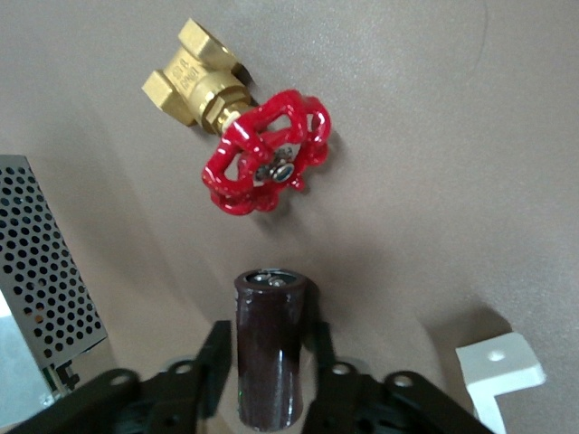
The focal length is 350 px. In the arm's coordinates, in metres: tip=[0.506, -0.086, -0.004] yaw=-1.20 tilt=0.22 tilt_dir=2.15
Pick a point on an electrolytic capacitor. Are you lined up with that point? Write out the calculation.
Electrolytic capacitor: at (270, 353)
Going straight down, the gripper lands at: (270, 353)
Error right in the picture: about 0.009 m
Error up in the picture: about 0.015 m
Picture right, in the arm's axes = (cos(yaw), sin(yaw)) = (cos(-1.20), sin(-1.20)) = (0.362, -0.932)
Picture up, in the arm's axes = (-sin(yaw), cos(yaw)) = (0.932, 0.362)
Move = error right * picture right + error up * picture up = 0.009 * (0.362, -0.932) + 0.015 * (0.932, 0.362) = (0.017, -0.003) m
New position = tip + move = (0.506, -0.086) + (0.017, -0.003) = (0.523, -0.089) m
Distance to move = sqrt(0.017^2 + (-0.003)^2) = 0.017 m
Lined up (within 0.02 m)? 0.017 < 0.02, so yes
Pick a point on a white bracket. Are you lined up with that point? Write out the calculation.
White bracket: at (498, 366)
Going straight down, the gripper lands at: (270, 353)
Error right in the picture: about 0.091 m
Error up in the picture: about 0.013 m, after correcting for the viewing angle (in raw pixels, the point is below the landing spot)
Picture right, in the arm's axes = (cos(yaw), sin(yaw)) = (cos(-1.20), sin(-1.20)) = (0.362, -0.932)
Picture up, in the arm's axes = (-sin(yaw), cos(yaw)) = (0.932, 0.362)
Move = error right * picture right + error up * picture up = 0.091 * (0.362, -0.932) + 0.013 * (0.932, 0.362) = (0.045, -0.080) m
New position = tip + move = (0.506, -0.086) + (0.045, -0.080) = (0.551, -0.166) m
Distance to move = sqrt(0.045^2 + (-0.080)^2) = 0.092 m
Lined up (within 0.02 m)? 0.092 >= 0.02, so no
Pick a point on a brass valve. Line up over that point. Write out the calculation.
Brass valve: at (262, 163)
Going straight down, the gripper lands at: (270, 353)
Error right in the picture: about 0.012 m, after correcting for the viewing angle (in raw pixels, the point is left of the landing spot)
Error up in the picture: about 0.086 m
Picture right, in the arm's axes = (cos(yaw), sin(yaw)) = (cos(-1.20), sin(-1.20)) = (0.362, -0.932)
Picture up, in the arm's axes = (-sin(yaw), cos(yaw)) = (0.932, 0.362)
Move = error right * picture right + error up * picture up = 0.012 * (0.362, -0.932) + 0.086 * (0.932, 0.362) = (0.084, 0.020) m
New position = tip + move = (0.506, -0.086) + (0.084, 0.020) = (0.590, -0.066) m
Distance to move = sqrt(0.084^2 + 0.020^2) = 0.086 m
Already lined up (within 0.02 m)? 0.086 >= 0.02, so no
